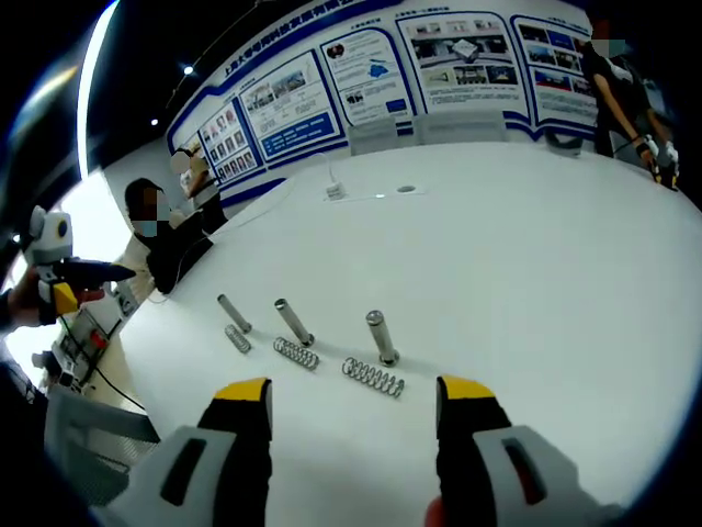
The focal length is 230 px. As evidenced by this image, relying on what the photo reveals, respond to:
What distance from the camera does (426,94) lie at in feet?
4.89

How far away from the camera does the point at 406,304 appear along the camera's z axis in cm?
22.7

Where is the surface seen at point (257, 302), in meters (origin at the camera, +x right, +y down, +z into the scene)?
(-0.140, 0.044, 0.307)

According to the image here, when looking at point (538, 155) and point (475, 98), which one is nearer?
point (538, 155)

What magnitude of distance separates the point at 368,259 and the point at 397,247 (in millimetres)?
45

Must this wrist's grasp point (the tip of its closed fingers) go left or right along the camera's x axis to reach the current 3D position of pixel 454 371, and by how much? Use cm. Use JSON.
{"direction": "right", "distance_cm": 7.4}

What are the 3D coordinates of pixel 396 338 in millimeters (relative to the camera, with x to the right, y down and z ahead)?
(37, 60, 200)

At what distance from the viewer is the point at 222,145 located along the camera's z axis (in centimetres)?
258.5

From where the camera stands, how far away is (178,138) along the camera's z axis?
270.0 cm

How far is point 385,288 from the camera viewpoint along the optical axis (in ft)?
0.84

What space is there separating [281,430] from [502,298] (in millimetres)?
236

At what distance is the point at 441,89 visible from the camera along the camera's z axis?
1401 millimetres

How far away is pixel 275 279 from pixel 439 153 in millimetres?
710

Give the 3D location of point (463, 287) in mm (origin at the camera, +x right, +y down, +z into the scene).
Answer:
(113, 16, 221)

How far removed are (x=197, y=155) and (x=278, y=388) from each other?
13.853 ft

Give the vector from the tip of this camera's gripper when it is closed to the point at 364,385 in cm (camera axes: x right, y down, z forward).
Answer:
(0.4, 3.1, 4.6)

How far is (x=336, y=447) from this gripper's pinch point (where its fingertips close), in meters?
0.07

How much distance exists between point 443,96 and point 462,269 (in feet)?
6.62

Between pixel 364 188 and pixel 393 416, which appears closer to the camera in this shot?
pixel 393 416

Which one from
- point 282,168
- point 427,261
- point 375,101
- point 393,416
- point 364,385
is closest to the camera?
point 393,416

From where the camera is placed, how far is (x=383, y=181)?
57.0 centimetres

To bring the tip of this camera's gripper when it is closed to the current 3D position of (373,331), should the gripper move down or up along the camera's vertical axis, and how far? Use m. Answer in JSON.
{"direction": "up", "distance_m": 0.021}

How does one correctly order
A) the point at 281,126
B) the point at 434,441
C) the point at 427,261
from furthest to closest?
the point at 281,126 > the point at 427,261 > the point at 434,441

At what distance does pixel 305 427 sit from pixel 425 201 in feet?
1.31

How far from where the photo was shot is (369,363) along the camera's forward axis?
0.19 metres

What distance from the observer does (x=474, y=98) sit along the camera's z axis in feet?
4.39

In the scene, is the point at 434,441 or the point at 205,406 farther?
the point at 205,406
